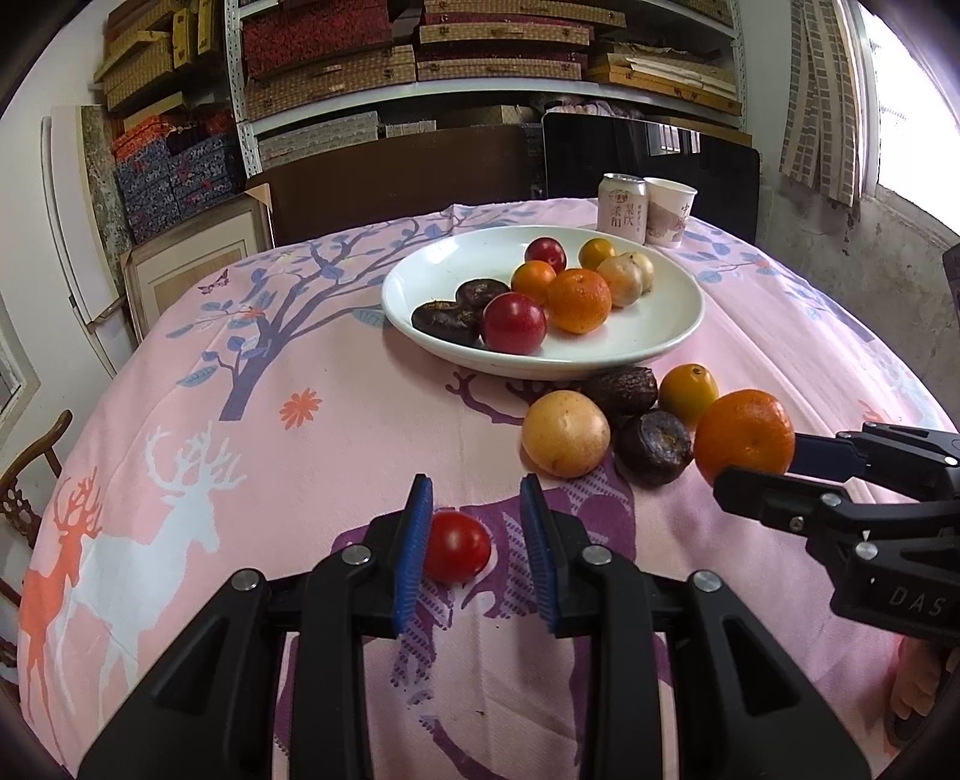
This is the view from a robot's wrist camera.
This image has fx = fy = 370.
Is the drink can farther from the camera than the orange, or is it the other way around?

The drink can.

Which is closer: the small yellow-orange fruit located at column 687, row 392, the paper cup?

The small yellow-orange fruit.

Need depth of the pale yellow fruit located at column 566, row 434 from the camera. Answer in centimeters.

16.3 cm.

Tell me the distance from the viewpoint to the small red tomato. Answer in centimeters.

13.1 cm.

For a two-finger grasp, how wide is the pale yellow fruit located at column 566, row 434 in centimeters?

4.1 cm.

